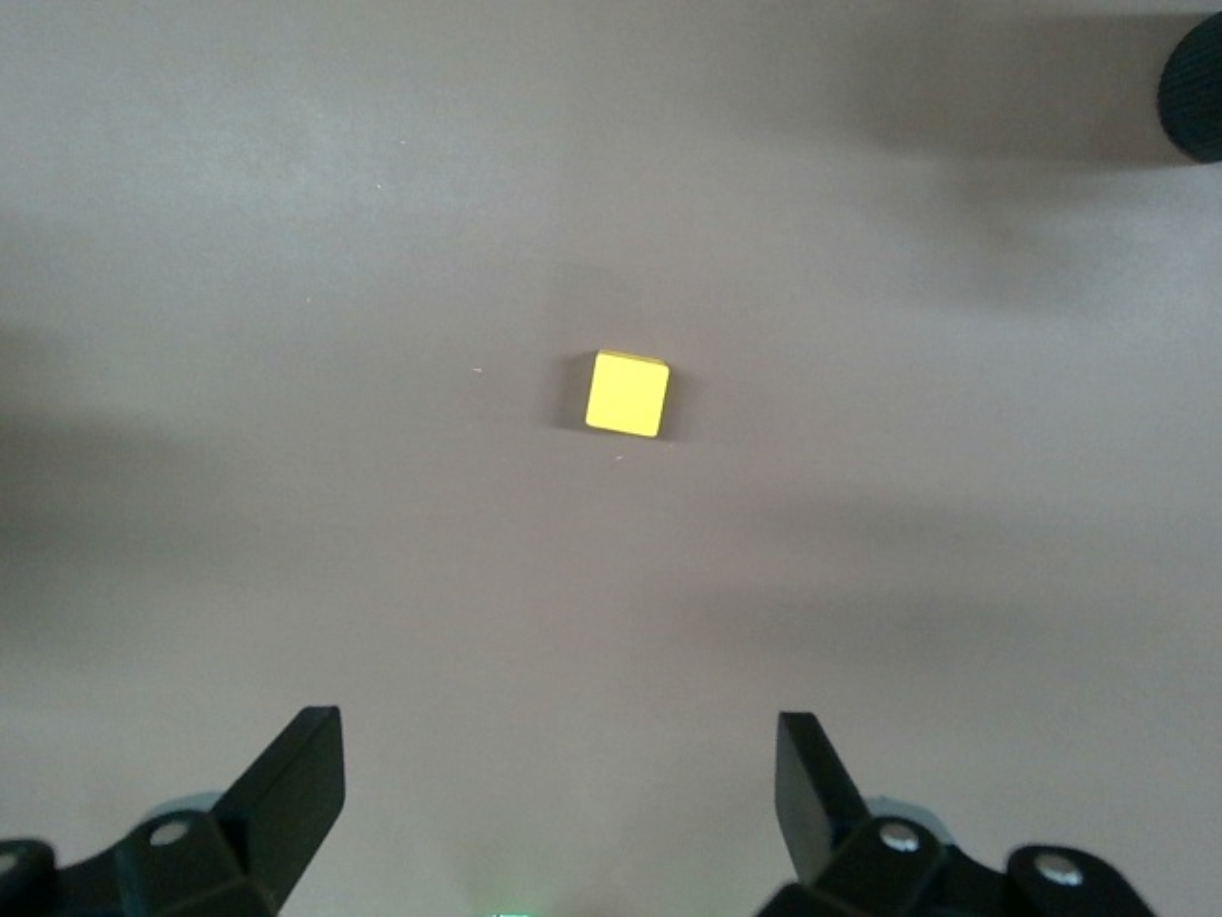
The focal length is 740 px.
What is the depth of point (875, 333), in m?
0.540
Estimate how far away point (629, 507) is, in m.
0.567
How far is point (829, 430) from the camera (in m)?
0.555
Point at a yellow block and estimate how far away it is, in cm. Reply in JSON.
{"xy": [631, 383], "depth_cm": 50.0}
